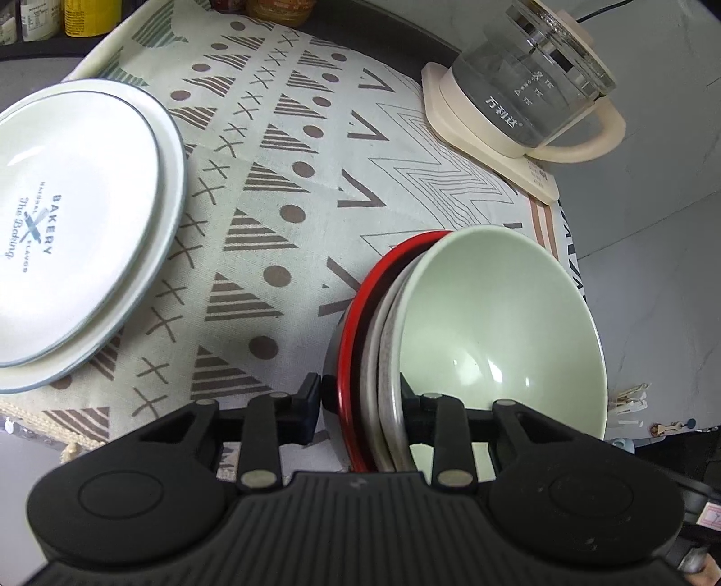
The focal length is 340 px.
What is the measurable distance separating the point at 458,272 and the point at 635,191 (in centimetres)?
77.5

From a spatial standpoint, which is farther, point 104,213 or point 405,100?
point 405,100

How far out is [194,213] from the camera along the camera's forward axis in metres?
0.19

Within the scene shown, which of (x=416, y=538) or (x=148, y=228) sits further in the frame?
(x=148, y=228)

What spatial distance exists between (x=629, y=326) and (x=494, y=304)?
860mm

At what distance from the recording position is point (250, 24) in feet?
0.87

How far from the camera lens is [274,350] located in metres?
0.19

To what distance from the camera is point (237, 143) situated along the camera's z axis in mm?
221

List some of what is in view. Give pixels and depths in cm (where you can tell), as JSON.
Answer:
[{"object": "red bowl", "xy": [349, 342], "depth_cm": 12.9}, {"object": "pale green bowl", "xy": [504, 325], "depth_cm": 19.9}, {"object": "patterned cloth", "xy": [280, 189], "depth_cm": 22.3}, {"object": "glass kettle", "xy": [532, 85]}]

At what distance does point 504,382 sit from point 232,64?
0.35 metres

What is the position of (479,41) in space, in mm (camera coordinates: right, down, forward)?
(134, -281, 266)

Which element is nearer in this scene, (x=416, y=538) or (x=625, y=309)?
(x=416, y=538)

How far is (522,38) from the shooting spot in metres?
0.22

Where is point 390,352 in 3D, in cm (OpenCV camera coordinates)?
(1.1, 1.8, 11.3)

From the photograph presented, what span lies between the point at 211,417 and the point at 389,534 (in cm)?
6.0

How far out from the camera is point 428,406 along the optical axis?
10.7 cm

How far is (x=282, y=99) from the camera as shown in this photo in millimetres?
255

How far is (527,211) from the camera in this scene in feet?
1.23
